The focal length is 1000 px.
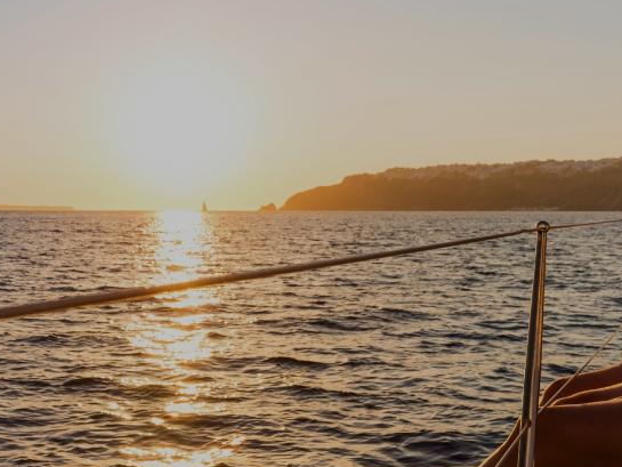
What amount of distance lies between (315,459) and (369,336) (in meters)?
7.47

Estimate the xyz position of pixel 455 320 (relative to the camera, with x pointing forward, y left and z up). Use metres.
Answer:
(16.75, -2.34, -1.44)

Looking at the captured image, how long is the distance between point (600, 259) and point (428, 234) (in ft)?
112

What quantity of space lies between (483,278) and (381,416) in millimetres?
18354

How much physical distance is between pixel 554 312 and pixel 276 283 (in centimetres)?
1110

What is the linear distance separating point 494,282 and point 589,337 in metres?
11.4

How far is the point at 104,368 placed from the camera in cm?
1244

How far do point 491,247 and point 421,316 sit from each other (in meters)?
36.0

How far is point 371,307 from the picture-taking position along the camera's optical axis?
63.6 ft

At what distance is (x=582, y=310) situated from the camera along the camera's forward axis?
17.3 metres

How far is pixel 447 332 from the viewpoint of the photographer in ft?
49.4

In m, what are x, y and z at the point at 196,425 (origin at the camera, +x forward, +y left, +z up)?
(8.95, 1.04, -1.75)

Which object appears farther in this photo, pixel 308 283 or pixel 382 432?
pixel 308 283

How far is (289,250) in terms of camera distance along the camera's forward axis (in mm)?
50432

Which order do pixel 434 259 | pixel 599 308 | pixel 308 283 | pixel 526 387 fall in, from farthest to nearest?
1. pixel 434 259
2. pixel 308 283
3. pixel 599 308
4. pixel 526 387

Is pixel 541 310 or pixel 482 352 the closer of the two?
pixel 541 310

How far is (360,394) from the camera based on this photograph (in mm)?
10226

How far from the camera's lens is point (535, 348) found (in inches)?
81.2

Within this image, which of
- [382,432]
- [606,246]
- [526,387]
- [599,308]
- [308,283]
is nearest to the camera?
[526,387]

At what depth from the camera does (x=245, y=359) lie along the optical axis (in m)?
13.2

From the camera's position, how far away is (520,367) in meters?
11.8

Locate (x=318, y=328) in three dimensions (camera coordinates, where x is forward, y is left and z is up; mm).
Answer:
(16288, -116, -1548)

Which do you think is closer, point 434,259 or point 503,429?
point 503,429
